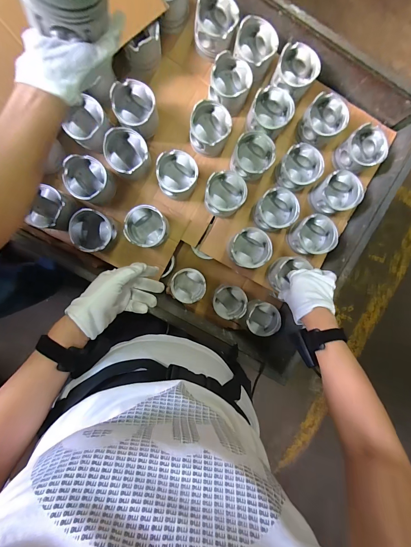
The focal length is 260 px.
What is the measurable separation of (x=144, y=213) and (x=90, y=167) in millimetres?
148

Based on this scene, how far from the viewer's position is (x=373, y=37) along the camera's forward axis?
108.2cm

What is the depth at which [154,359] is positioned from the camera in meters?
0.377

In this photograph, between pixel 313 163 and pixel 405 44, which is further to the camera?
pixel 405 44

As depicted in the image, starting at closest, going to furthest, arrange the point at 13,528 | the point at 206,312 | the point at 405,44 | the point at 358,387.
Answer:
the point at 13,528, the point at 358,387, the point at 206,312, the point at 405,44

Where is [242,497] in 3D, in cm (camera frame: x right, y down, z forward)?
(2.7, 16.4, 19.0)

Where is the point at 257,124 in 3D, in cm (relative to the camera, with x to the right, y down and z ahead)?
(12.0, -34.3, 59.7)

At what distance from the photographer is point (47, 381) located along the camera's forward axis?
0.351 metres

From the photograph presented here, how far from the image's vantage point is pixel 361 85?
615mm

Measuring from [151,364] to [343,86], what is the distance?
0.770 metres

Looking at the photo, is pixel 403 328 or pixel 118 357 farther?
pixel 403 328

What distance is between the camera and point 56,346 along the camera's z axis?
0.362 metres

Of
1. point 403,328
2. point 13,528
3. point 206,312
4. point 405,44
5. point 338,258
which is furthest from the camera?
point 403,328

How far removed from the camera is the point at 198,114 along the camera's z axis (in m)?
0.605

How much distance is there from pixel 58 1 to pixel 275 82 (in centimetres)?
48.0

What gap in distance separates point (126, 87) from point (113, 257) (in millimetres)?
379

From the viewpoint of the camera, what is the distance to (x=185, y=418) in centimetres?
28.4

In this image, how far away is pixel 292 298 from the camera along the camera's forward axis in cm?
51.2

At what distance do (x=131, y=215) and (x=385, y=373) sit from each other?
2.311m

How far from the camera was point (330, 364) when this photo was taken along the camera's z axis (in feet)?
1.373

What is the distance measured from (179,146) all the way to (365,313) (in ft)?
3.955

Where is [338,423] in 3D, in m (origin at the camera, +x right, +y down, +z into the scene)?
(0.195, 0.220, 0.382)

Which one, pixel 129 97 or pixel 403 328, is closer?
pixel 129 97
